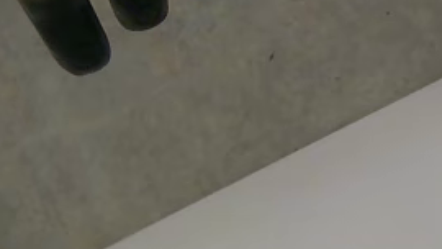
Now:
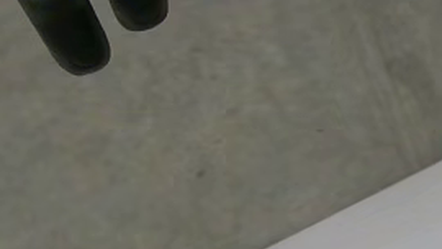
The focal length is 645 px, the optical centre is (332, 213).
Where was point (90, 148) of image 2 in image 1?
[166, 29]
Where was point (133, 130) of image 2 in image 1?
[206, 11]
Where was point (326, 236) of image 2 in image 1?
[395, 115]
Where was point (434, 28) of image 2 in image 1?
out of view
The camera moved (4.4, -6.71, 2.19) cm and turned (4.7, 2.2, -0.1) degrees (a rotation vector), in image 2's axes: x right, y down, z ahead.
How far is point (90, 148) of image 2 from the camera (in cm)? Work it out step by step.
Match in image 1: (166, 29)
Lens distortion: small
Without the rotation = (166, 29) rotated by (-4.7, -2.2, 0.1) degrees = (143, 83)
Shift in y = 83 - 148 = -65 px
Pixels from centre = 83 - 213 = -130 px
Depth = (focal length * move down - pixels from centre * move ahead) / shift = (645 * (-6.71) - (-130) * 2.19) / (-65) = (-4327.95 - (-284.7)) / (-65) = -4043.25 / (-65) = 62.2 cm
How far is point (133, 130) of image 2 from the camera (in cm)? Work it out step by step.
Match in image 1: (206, 11)
Lens distortion: small
Without the rotation = (206, 11) rotated by (-4.7, -2.2, 0.1) degrees = (183, 66)
Shift in y = 66 - 130 = -64 px
Pixels from centre = 66 - 213 = -147 px
Depth = (focal length * move down - pixels from centre * move ahead) / shift = (645 * (-6.71) - (-147) * 2.19) / (-64) = (-4327.95 - (-321.93)) / (-64) = -4006.02 / (-64) = 62.6 cm
